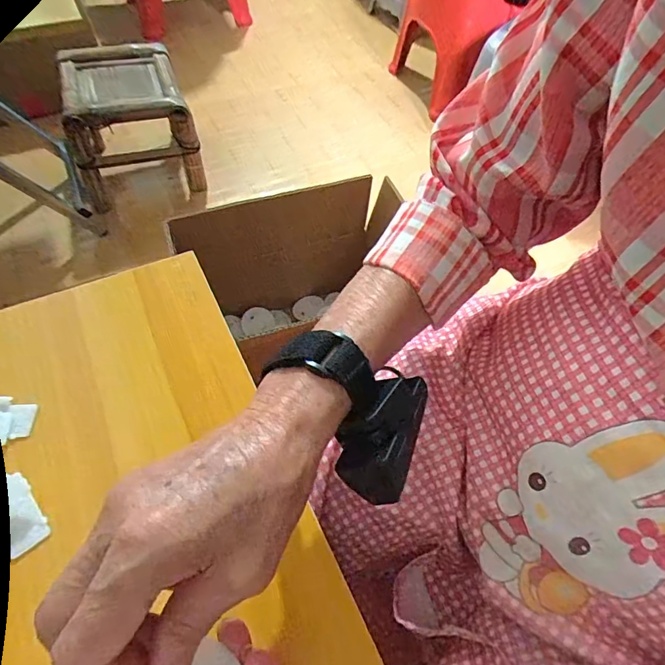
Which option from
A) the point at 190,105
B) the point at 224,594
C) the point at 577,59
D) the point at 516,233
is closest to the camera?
the point at 224,594

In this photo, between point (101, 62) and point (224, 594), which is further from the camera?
point (101, 62)

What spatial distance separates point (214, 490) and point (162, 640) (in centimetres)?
6.4

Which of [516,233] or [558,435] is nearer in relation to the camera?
[558,435]

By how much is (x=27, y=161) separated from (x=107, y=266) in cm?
34.0

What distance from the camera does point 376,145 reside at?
1.322 meters

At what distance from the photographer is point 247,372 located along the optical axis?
32.7cm

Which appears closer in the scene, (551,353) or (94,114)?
(551,353)

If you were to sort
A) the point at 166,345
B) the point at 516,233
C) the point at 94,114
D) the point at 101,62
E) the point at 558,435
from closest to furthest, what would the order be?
the point at 558,435, the point at 516,233, the point at 166,345, the point at 94,114, the point at 101,62

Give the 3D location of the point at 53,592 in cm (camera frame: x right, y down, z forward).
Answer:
(-10.2, 9.5, 16.4)

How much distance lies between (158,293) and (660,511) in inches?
13.90

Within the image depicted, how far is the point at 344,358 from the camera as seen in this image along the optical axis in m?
0.215

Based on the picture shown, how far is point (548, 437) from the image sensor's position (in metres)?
0.254

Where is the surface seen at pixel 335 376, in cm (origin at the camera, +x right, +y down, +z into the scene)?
(0.1, 2.1, 21.1)

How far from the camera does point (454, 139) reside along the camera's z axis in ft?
0.942

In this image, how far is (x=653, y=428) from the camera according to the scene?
8.46 inches

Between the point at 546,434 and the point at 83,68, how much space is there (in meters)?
1.203

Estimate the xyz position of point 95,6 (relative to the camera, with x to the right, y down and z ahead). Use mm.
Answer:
(-762, -1048, 1446)

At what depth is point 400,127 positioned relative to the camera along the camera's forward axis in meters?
1.384

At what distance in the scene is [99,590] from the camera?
0.150m

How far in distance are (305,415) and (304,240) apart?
2.179 feet

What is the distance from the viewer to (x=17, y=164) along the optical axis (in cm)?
107.6

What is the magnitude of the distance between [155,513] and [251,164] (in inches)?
45.42
